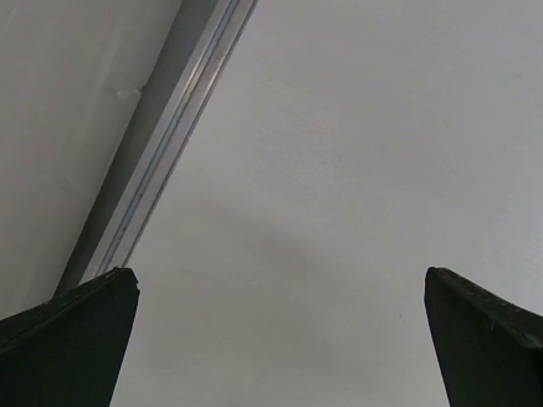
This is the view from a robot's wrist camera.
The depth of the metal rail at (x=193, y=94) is 0.377 m.
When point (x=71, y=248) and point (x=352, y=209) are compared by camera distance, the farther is point (x=71, y=248).
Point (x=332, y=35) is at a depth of 0.311 m.
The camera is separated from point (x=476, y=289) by 0.116 m.
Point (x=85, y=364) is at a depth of 0.117 m.
